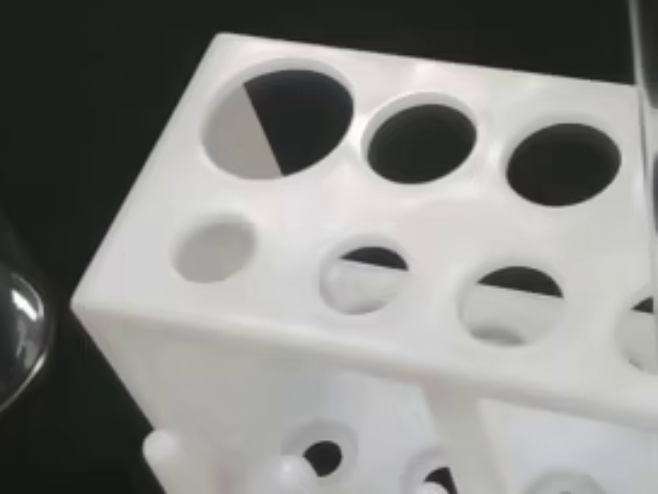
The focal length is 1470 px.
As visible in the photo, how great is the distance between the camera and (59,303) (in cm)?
40.0

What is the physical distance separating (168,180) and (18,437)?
11.1 cm

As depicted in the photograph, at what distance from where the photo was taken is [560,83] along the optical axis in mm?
286

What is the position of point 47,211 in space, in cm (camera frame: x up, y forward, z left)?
(1.0, 42.0, 7.7)

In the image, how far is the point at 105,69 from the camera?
449mm

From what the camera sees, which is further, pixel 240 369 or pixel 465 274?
pixel 240 369

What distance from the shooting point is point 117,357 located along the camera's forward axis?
295mm

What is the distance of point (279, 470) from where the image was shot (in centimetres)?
27.2

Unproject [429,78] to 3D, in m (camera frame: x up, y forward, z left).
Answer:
(0.034, 0.296, -0.020)

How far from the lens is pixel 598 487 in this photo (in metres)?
0.327

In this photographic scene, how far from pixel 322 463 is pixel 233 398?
4.3 cm

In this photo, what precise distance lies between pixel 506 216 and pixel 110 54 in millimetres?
213

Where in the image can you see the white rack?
(429,386)

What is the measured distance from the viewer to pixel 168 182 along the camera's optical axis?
295 millimetres

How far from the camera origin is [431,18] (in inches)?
16.95

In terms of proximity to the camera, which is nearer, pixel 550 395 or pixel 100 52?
pixel 550 395

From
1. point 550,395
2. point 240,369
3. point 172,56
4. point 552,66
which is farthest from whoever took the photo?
point 172,56

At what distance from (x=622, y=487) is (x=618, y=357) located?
90 mm
